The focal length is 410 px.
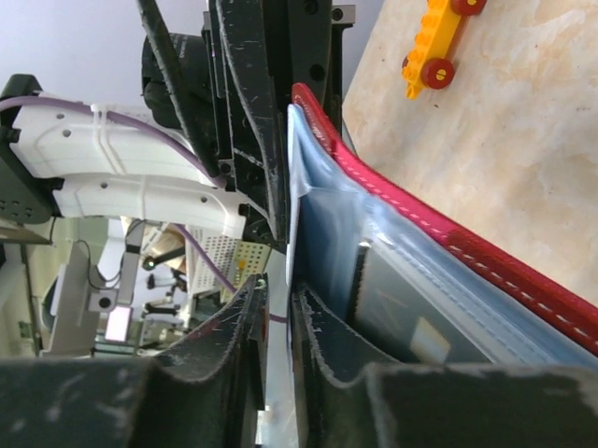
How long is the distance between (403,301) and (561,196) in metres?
0.207

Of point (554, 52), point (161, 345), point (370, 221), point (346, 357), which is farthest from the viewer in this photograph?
point (161, 345)

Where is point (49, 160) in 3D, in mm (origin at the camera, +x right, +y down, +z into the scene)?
(-223, -57, 352)

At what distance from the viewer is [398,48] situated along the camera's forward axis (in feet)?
1.640

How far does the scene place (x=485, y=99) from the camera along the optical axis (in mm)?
330

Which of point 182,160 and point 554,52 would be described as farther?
point 182,160

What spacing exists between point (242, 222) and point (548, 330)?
38.3 centimetres

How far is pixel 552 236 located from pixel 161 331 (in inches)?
138.95

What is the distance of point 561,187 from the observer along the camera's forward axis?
0.249 metres

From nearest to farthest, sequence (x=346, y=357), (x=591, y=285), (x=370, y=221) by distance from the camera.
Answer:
(x=346, y=357) < (x=370, y=221) < (x=591, y=285)

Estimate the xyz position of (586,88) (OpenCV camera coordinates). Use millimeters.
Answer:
(172, -81, 244)

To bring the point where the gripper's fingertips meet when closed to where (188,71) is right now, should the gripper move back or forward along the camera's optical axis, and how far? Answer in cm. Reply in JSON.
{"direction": "forward", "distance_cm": 12.3}

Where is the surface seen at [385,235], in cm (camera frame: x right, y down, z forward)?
(2.0, 0.3, 9.7)

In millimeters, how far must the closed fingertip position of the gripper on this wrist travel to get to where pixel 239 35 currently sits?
120

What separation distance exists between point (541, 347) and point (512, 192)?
0.807ft

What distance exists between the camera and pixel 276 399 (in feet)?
2.329

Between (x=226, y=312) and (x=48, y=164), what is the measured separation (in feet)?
1.108

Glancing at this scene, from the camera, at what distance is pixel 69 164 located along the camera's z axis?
360 mm

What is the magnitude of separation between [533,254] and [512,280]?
0.709ft

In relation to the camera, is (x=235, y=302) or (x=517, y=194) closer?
(x=235, y=302)

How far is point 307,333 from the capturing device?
0.293 feet

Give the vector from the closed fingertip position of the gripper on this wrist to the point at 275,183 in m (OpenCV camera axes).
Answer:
(-0.003, -0.039, 0.029)

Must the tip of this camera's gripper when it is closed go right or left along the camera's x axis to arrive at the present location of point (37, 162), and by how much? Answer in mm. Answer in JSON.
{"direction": "left", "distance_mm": 226}

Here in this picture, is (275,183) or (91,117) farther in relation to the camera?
(91,117)

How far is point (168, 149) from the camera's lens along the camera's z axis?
34.7cm

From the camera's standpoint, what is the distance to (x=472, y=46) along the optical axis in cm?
35.9

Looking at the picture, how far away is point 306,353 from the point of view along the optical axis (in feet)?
0.270
